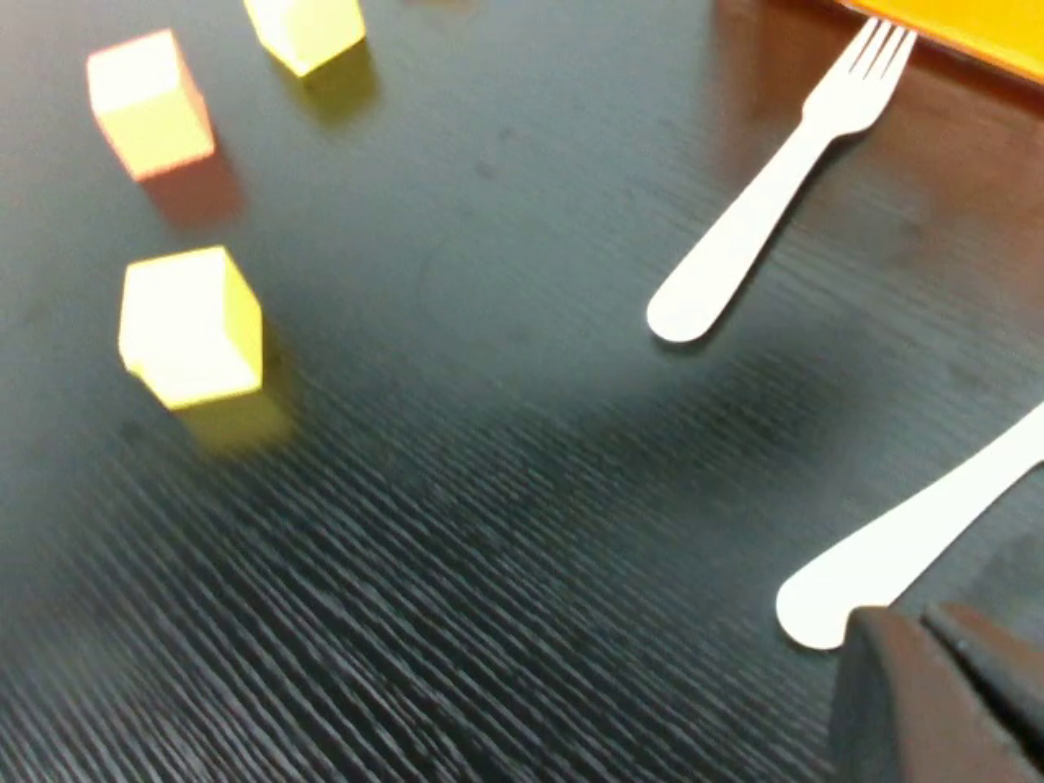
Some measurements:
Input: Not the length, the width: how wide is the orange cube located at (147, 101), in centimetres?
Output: 4.4 centimetres or so.
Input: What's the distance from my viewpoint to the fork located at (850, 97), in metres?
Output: I'd estimate 0.382 metres.
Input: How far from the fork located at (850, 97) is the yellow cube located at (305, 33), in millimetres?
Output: It comes to 229 millimetres.
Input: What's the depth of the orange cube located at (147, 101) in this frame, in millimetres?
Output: Looks like 395 millimetres.
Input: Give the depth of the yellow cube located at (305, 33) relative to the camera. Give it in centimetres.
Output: Depth: 43.2 centimetres.
